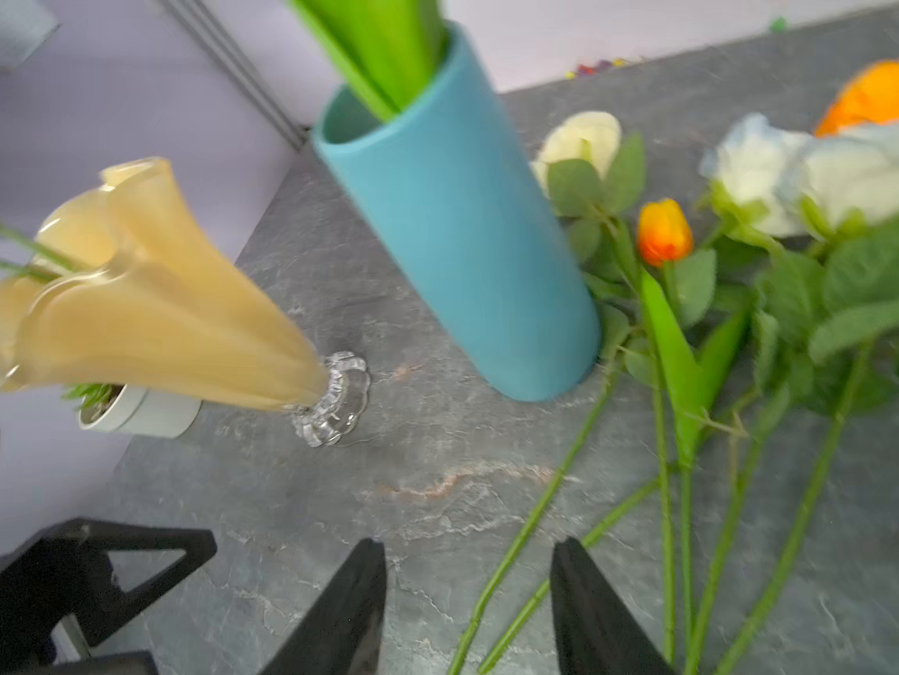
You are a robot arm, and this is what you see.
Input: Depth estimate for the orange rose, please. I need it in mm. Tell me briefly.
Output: Roughly 235 millimeters.
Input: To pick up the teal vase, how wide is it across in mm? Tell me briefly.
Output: Close to 73 millimeters.
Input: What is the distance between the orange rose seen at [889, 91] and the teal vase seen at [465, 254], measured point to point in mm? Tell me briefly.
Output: It's about 283 millimeters.
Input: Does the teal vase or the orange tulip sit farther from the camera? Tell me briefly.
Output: The orange tulip is deeper.
